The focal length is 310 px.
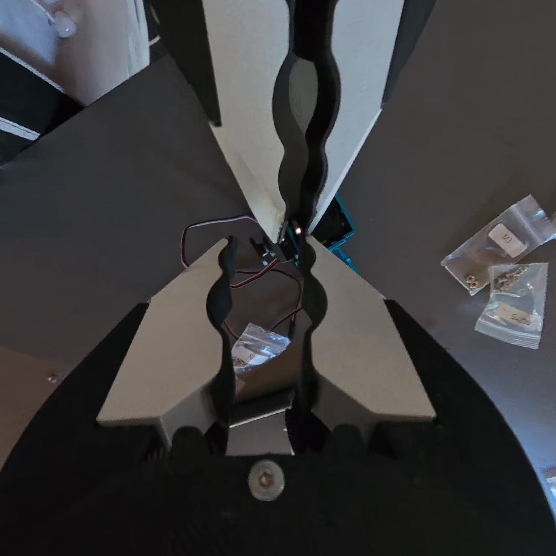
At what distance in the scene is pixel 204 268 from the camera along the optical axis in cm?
10.9

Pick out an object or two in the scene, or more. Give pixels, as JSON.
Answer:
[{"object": "servo", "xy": [278, 249]}]

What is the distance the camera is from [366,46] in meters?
0.099

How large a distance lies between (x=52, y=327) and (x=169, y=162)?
0.173 metres

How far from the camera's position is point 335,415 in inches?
2.81

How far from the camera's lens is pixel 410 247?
21.2cm

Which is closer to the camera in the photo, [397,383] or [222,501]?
[222,501]

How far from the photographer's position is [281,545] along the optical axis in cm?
4.5

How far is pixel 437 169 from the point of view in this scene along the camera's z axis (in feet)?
0.620

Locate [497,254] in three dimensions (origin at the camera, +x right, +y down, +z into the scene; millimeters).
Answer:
(149, -17, 212)

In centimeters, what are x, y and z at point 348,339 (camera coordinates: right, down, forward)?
(1.9, 1.6, 8.3)

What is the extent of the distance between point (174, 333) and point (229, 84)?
7.7 centimetres

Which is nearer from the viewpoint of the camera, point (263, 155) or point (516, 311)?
point (263, 155)

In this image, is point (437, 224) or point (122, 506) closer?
point (122, 506)

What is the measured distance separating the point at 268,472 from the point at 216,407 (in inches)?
0.94

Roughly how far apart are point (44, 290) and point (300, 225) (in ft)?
0.697

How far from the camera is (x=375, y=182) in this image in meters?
0.193

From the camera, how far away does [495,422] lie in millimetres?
64
